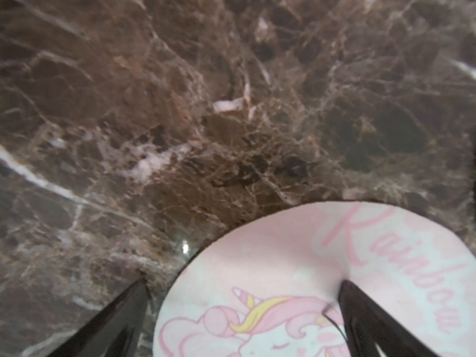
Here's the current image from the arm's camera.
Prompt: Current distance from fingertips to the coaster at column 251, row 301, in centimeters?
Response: 0.6 cm

